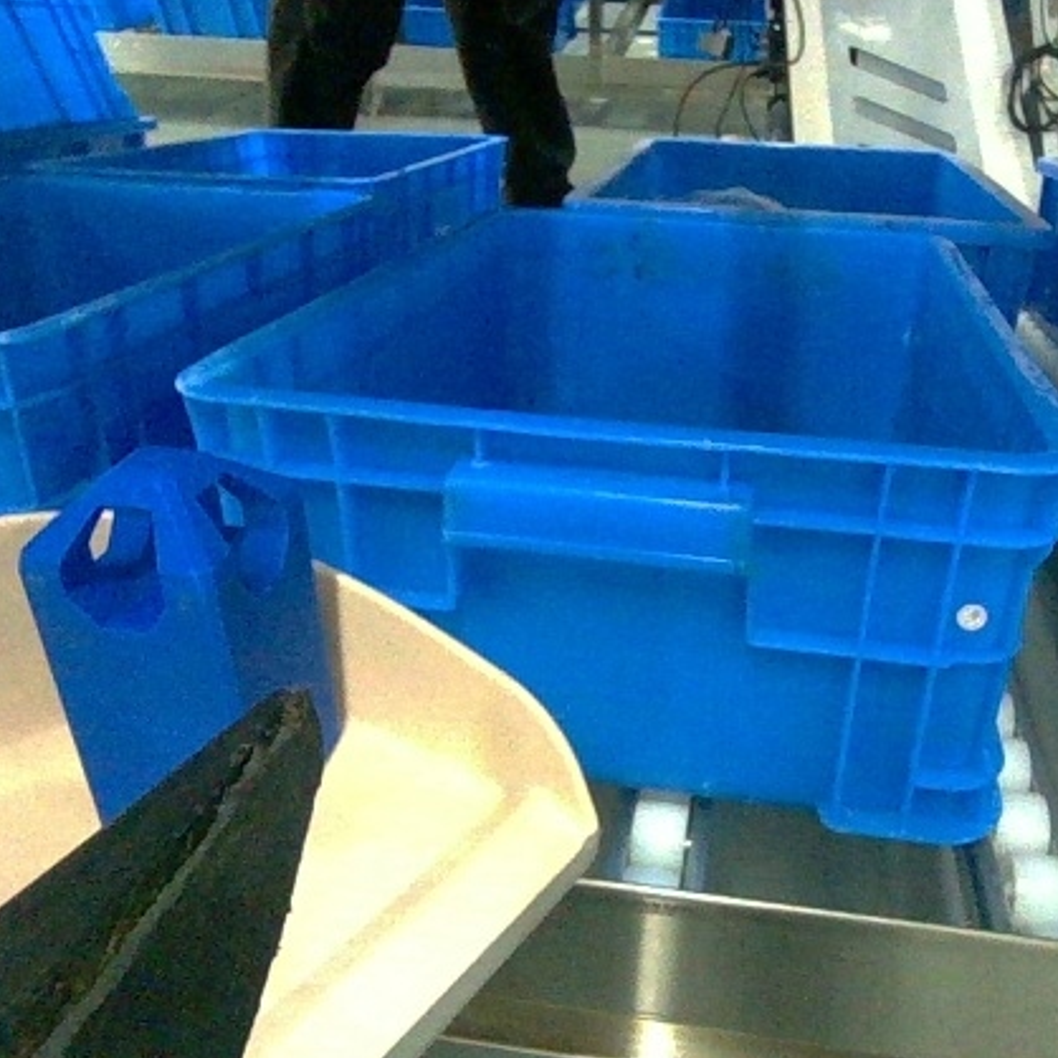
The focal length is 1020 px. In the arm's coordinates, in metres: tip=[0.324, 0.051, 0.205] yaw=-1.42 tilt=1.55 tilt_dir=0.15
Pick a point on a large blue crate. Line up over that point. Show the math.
Large blue crate: at (644, 482)
Going straight down, the gripper lands: below the image
Error right in the image ~ -0.007 m
Error up in the image ~ 0.214 m
Image right, in the arm's axes = (cos(yaw), sin(yaw)) = (cos(-1.42), sin(-1.42)) = (0.150, -0.989)
Image up, in the arm's axes = (-sin(yaw), cos(yaw)) = (0.989, 0.150)
Move = error right * image right + error up * image up = -0.007 * (0.150, -0.989) + 0.214 * (0.989, 0.150) = (0.211, 0.039) m
New position = tip + move = (0.324, 0.051) + (0.211, 0.039) = (0.535, 0.090) m
Length of the move = sqrt(0.211**2 + 0.039**2) = 0.215 m
Lined up to begin with (within 0.02 m)? 0.215 >= 0.02, so no
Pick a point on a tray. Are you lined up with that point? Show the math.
Tray: at (393, 861)
Going straight down, the gripper lands: below the image
Error right in the image ~ -0.064 m
Error up in the image ~ 0.084 m
Image right, in the arm's axes = (cos(yaw), sin(yaw)) = (cos(-1.42), sin(-1.42)) = (0.150, -0.989)
Image up, in the arm's axes = (-sin(yaw), cos(yaw)) = (0.989, 0.150)
Move = error right * image right + error up * image up = -0.064 * (0.150, -0.989) + 0.084 * (0.989, 0.150) = (0.073, 0.076) m
New position = tip + move = (0.324, 0.051) + (0.073, 0.076) = (0.397, 0.127) m
Length of the move = sqrt(0.073**2 + 0.076**2) = 0.105 m
Lined up (within 0.02 m)? 0.105 >= 0.02, so no
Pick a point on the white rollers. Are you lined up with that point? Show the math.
White rollers: at (1023, 887)
Going straight down, the gripper lands: below the image
Error right in the image ~ 0.139 m
Error up in the image ~ 0.177 m
Image right, in the arm's axes = (cos(yaw), sin(yaw)) = (cos(-1.42), sin(-1.42)) = (0.150, -0.989)
Image up, in the arm's axes = (-sin(yaw), cos(yaw)) = (0.989, 0.150)
Move = error right * image right + error up * image up = 0.139 * (0.150, -0.989) + 0.177 * (0.989, 0.150) = (0.196, -0.111) m
New position = tip + move = (0.324, 0.051) + (0.196, -0.111) = (0.520, -0.060) m
Length of the move = sqrt(0.196**2 + (-0.111)**2) = 0.225 m
Lined up (within 0.02 m)? 0.225 >= 0.02, so no
